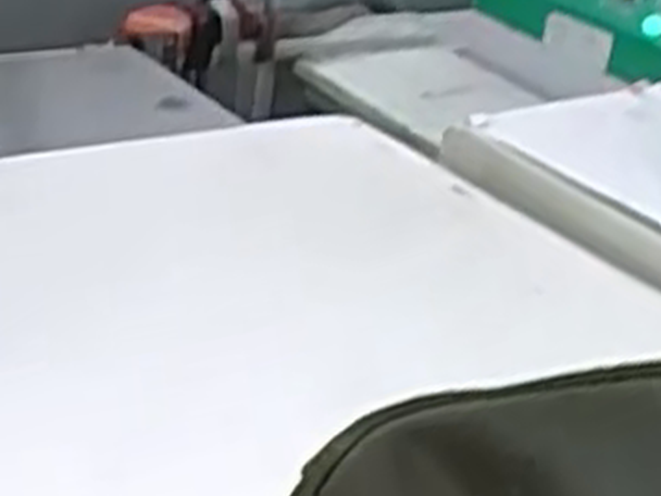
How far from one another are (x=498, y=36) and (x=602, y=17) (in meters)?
0.124

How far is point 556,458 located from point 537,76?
3.919 feet

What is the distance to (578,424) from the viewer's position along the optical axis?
213 mm

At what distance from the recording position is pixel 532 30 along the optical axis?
1.424 m

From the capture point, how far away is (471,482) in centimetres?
21.1

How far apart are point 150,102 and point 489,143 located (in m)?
0.231

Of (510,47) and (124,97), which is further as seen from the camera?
(510,47)

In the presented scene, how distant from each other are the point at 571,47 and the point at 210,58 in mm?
360

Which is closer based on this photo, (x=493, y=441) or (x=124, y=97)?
(x=493, y=441)

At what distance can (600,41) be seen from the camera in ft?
4.404

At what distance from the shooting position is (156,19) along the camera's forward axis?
1.238 meters

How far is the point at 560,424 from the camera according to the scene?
0.213 meters

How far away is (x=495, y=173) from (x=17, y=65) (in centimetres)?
33.3

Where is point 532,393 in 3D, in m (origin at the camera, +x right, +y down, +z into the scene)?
(0.031, 0.023, 0.214)

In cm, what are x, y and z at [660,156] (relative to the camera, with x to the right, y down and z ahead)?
(22.4, -6.2, 93.0)

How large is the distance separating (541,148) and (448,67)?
553 millimetres

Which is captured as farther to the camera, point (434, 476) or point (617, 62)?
point (617, 62)

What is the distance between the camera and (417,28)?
150.8cm

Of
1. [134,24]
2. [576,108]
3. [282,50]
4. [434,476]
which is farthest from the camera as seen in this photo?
[282,50]

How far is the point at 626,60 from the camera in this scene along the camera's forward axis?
52.59 inches

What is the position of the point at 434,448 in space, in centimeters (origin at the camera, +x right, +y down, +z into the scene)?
(1.6, 3.1, 21.2)

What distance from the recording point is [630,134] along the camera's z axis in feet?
3.106

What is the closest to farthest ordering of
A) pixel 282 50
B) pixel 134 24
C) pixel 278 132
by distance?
pixel 278 132 → pixel 134 24 → pixel 282 50
